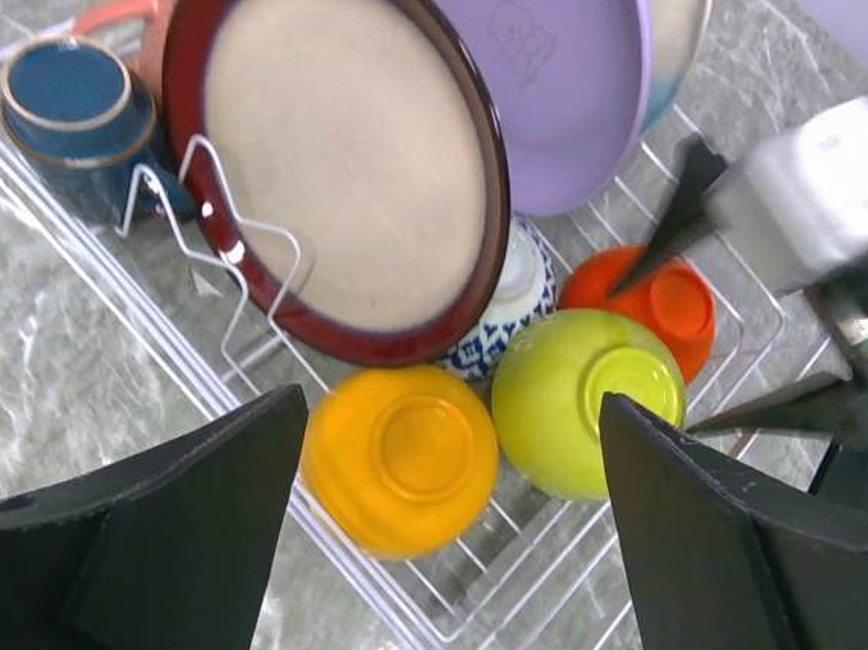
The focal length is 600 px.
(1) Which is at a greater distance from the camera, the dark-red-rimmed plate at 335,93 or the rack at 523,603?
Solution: The more distant is the rack.
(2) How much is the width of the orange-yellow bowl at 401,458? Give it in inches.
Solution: Probably around 3.8 inches.
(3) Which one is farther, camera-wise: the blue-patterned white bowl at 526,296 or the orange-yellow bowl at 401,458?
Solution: The blue-patterned white bowl sits farther back.
